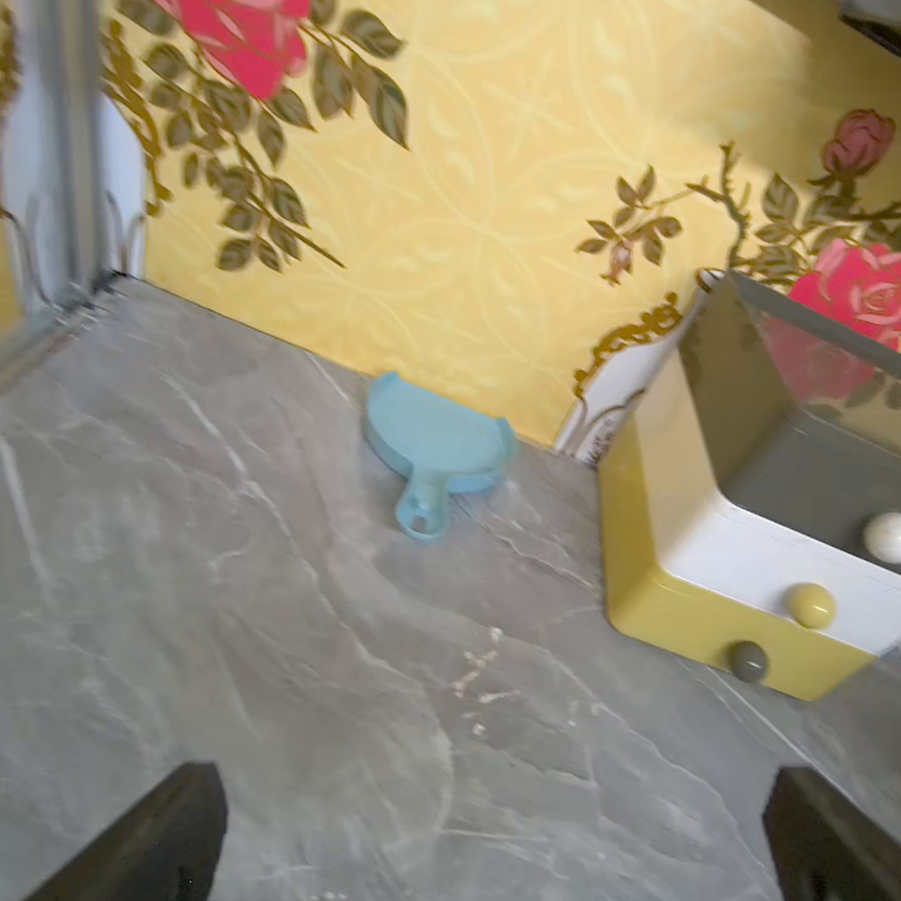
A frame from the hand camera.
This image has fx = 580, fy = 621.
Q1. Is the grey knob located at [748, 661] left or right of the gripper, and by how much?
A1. Looks like 194 millimeters right.

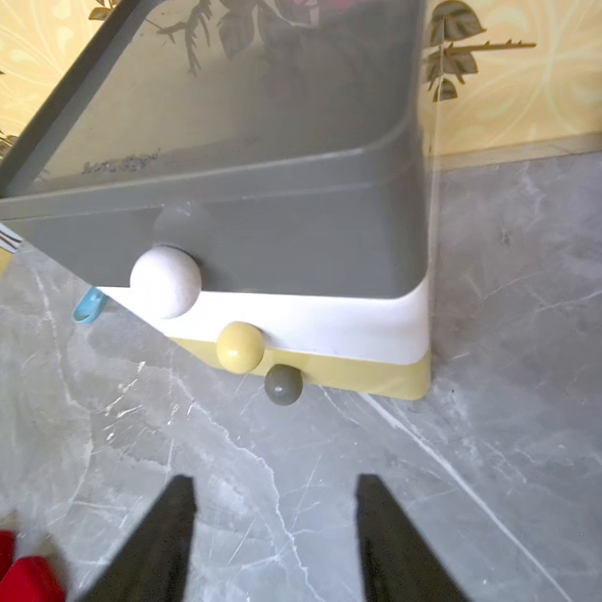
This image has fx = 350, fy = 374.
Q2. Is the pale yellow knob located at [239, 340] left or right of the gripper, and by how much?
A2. Looks like 18 millimeters left.

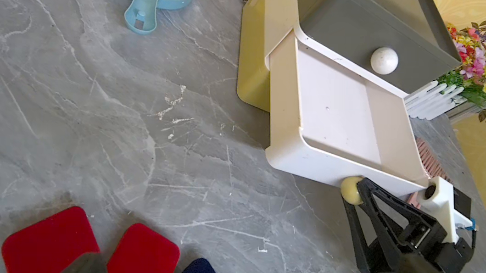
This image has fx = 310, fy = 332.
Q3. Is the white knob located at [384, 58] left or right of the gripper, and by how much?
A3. Looks like 155 millimeters right.

